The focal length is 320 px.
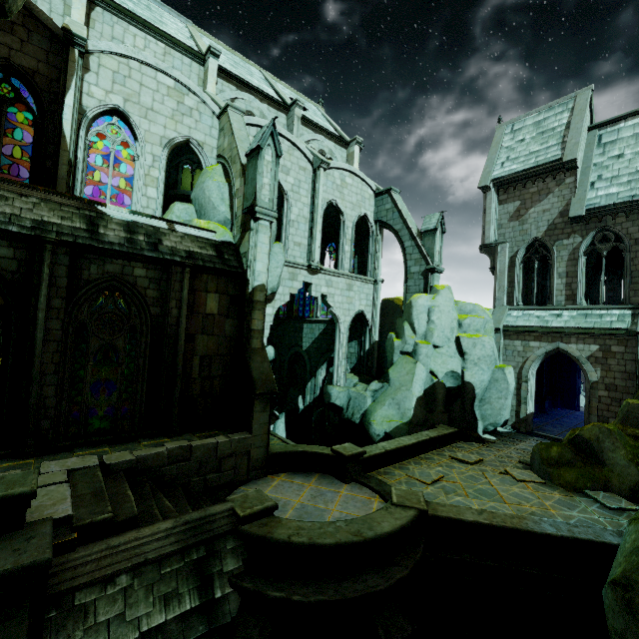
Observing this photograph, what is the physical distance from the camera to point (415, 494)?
8.91 metres

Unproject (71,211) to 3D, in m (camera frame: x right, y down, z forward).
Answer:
(-7.47, -3.26, 9.62)

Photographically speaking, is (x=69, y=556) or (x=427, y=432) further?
(x=427, y=432)

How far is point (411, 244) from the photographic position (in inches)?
802

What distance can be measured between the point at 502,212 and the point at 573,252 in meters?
5.13

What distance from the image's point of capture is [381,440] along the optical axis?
17062 mm

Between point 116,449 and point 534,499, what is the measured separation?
13.2m

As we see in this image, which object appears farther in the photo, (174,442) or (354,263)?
(354,263)

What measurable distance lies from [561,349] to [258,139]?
18942 mm

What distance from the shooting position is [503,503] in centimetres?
1037

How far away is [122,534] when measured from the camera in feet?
20.1

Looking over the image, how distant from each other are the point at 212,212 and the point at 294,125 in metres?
11.6

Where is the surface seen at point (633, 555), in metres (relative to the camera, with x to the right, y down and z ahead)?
(5.82, 4.38, 5.92)

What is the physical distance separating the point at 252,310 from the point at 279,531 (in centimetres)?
714

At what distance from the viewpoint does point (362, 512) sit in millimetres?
9492

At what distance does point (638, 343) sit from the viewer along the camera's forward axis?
15.3 m

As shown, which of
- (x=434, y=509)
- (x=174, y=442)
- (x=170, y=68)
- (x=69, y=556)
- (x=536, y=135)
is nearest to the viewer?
(x=69, y=556)

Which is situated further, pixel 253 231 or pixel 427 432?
pixel 427 432

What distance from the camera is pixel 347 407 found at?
1970 centimetres

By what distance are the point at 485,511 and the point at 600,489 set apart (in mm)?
6208

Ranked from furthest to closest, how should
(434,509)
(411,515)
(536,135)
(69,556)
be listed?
(536,135), (434,509), (411,515), (69,556)

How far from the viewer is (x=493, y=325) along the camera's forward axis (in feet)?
63.1

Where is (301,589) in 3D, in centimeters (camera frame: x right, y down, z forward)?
(-37, 540, 638)
